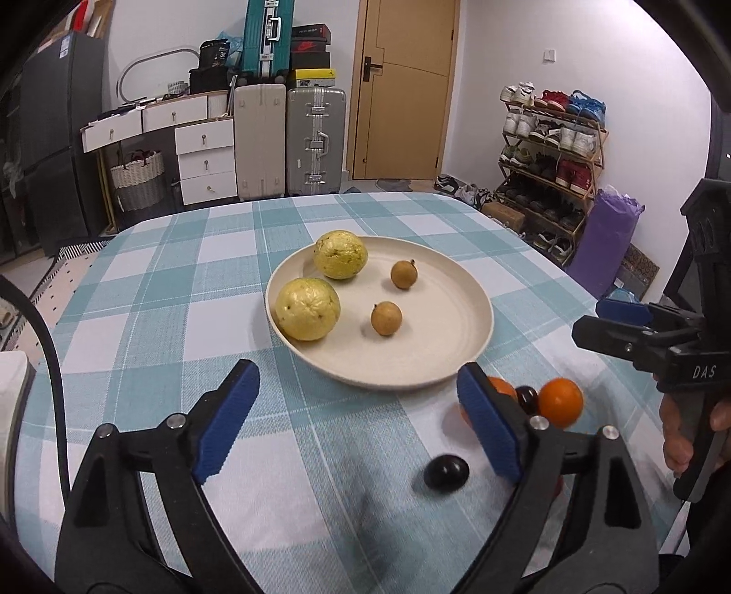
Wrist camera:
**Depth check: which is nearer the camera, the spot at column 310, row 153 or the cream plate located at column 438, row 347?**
the cream plate located at column 438, row 347

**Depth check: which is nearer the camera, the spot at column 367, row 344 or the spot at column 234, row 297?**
the spot at column 367, row 344

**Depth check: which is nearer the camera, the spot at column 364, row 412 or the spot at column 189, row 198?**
the spot at column 364, row 412

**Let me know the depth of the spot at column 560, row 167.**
about 143.1 centimetres

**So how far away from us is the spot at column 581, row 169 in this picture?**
about 126.7 centimetres

